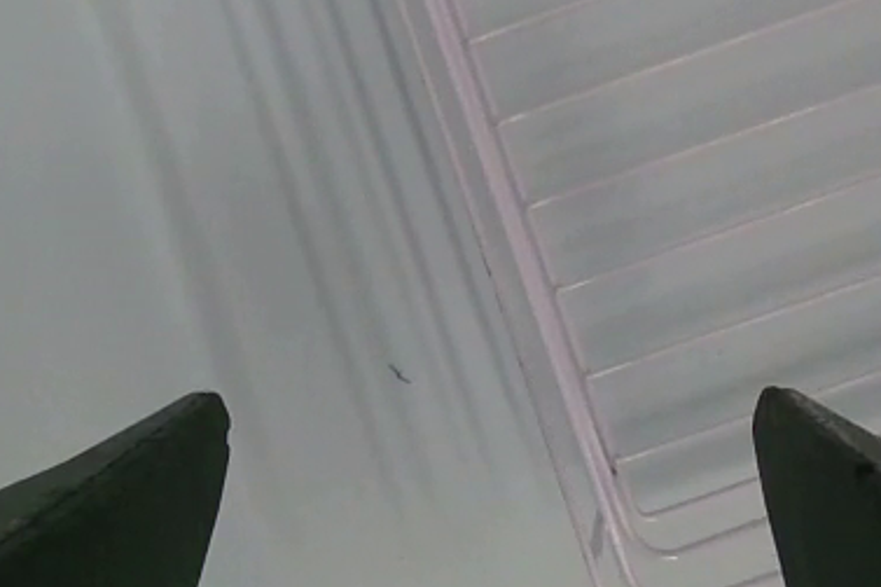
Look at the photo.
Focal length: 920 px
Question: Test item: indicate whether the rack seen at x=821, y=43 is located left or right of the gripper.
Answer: right

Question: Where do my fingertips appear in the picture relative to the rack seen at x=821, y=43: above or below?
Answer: below

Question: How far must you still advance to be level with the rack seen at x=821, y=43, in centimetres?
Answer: 19.9 centimetres

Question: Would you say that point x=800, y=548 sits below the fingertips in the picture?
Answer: yes

